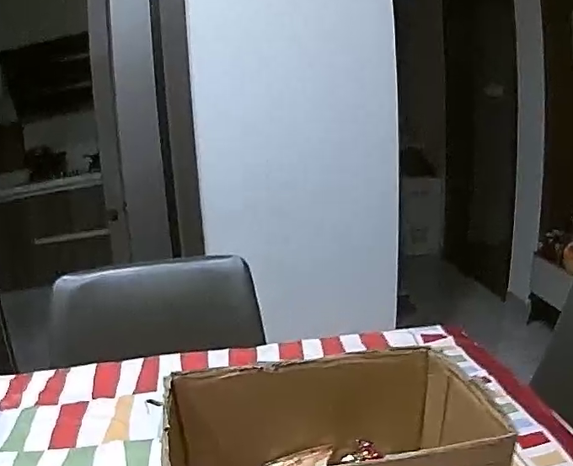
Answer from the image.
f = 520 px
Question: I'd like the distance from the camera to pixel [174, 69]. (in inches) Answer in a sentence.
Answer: The z-distance from the camera to pixel [174, 69] is 54.6 inches.

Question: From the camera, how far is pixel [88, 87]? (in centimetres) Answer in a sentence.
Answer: The camera is separated from pixel [88, 87] by 335.4 centimetres.

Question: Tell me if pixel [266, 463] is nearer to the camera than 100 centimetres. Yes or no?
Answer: yes

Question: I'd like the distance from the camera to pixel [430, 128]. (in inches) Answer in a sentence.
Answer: Relative to the camera, pixel [430, 128] sits at a depth of 146.2 inches.

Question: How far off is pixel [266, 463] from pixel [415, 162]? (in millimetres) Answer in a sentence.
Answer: Pixel [415, 162] and pixel [266, 463] sit about 3562 millimetres from each other.

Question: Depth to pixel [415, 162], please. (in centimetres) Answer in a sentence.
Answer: Along the camera's viewing axis, pixel [415, 162] is 377.1 centimetres out.

